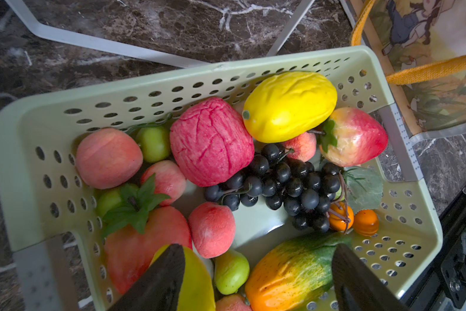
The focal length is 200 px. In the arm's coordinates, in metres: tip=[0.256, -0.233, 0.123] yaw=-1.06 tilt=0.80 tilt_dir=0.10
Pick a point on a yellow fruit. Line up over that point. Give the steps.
Yellow fruit: at (197, 285)
Where the gripper would land: (220, 233)
Gap right in the image ≈ -0.023 m
Gap up in the image ≈ -0.016 m
Image right, in the arm's axes = (cos(yaw), sin(yaw)) = (cos(-1.06), sin(-1.06)) = (0.489, -0.872)
Image up, in the arm's axes = (-sin(yaw), cos(yaw)) = (0.872, 0.489)
Move = gap right * image right + gap up * image up = -0.023 * (0.489, -0.872) + (-0.016) * (0.872, 0.489) = (-0.025, 0.012) m
New position = tip + move = (0.256, -0.233) + (-0.025, 0.012) = (0.231, -0.221) m
Distance to move = sqrt((-0.025)^2 + 0.012^2) = 0.028 m
Lined up before the move (within 0.02 m)? 0.028 >= 0.02, so no
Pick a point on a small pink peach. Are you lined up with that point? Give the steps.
Small pink peach: at (212, 229)
Where the gripper would land: (220, 233)
Gap right in the image ≈ -0.007 m
Gap up in the image ≈ 0.003 m
Image right, in the arm's axes = (cos(yaw), sin(yaw)) = (cos(-1.06), sin(-1.06)) = (0.489, -0.872)
Image up, in the arm's axes = (-sin(yaw), cos(yaw)) = (0.872, 0.489)
Move = gap right * image right + gap up * image up = -0.007 * (0.489, -0.872) + 0.003 * (0.872, 0.489) = (-0.001, 0.008) m
New position = tip + move = (0.256, -0.233) + (-0.001, 0.008) = (0.255, -0.225) m
Distance to move = sqrt((-0.001)^2 + 0.008^2) = 0.008 m
Lined up (within 0.02 m)? 0.008 < 0.02, so yes
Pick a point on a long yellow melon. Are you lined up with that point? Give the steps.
Long yellow melon: at (290, 106)
Where the gripper would land: (220, 233)
Gap right in the image ≈ 0.035 m
Gap up in the image ≈ 0.085 m
Image right, in the arm's axes = (cos(yaw), sin(yaw)) = (cos(-1.06), sin(-1.06)) = (0.489, -0.872)
Image up, in the arm's axes = (-sin(yaw), cos(yaw)) = (0.872, 0.489)
Move = gap right * image right + gap up * image up = 0.035 * (0.489, -0.872) + 0.085 * (0.872, 0.489) = (0.091, 0.011) m
New position = tip + move = (0.256, -0.233) + (0.091, 0.011) = (0.347, -0.222) m
Distance to move = sqrt(0.091^2 + 0.011^2) = 0.092 m
Lined up (within 0.02 m)? 0.092 >= 0.02, so no
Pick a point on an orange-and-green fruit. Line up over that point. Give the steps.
Orange-and-green fruit: at (293, 272)
Where the gripper would land: (220, 233)
Gap right in the image ≈ 0.063 m
Gap up in the image ≈ -0.033 m
Image right, in the arm's axes = (cos(yaw), sin(yaw)) = (cos(-1.06), sin(-1.06)) = (0.489, -0.872)
Image up, in the arm's axes = (-sin(yaw), cos(yaw)) = (0.872, 0.489)
Move = gap right * image right + gap up * image up = 0.063 * (0.489, -0.872) + (-0.033) * (0.872, 0.489) = (0.002, -0.071) m
New position = tip + move = (0.256, -0.233) + (0.002, -0.071) = (0.258, -0.304) m
Distance to move = sqrt(0.002^2 + (-0.071)^2) = 0.071 m
Lined up before the move (within 0.02 m)? 0.071 >= 0.02, so no
